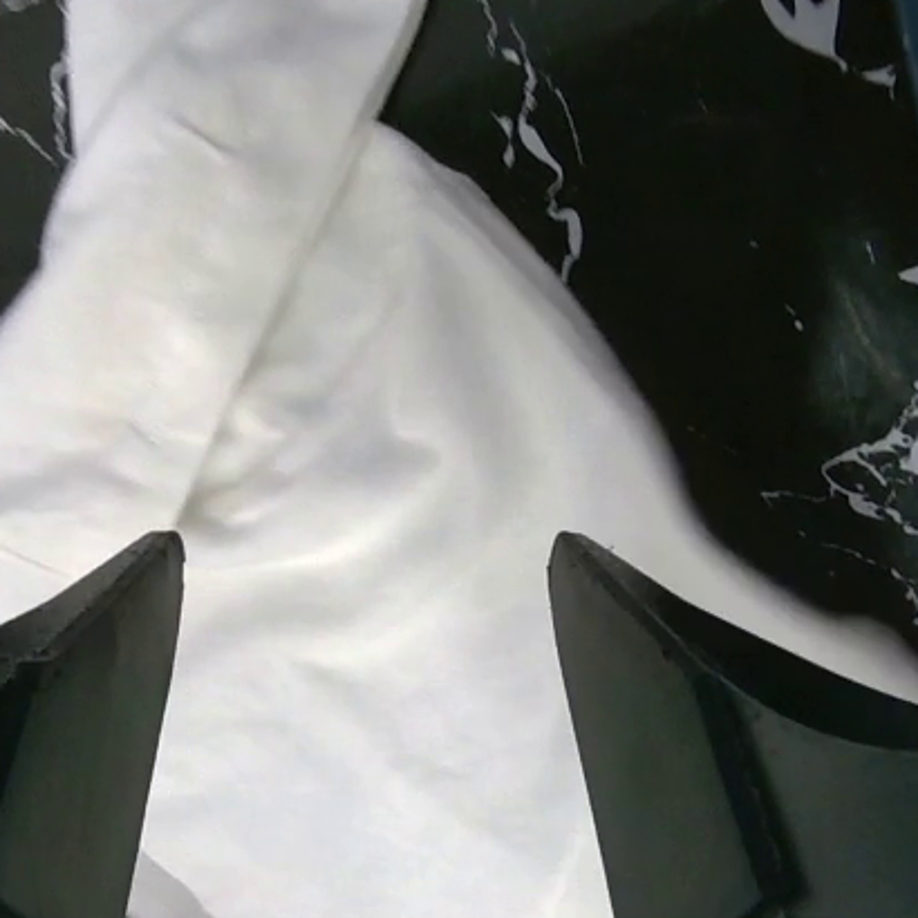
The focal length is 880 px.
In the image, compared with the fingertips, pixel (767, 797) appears lower.
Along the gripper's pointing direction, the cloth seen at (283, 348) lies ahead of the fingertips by 77mm.
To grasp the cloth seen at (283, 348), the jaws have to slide left.
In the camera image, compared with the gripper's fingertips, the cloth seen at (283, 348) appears higher.
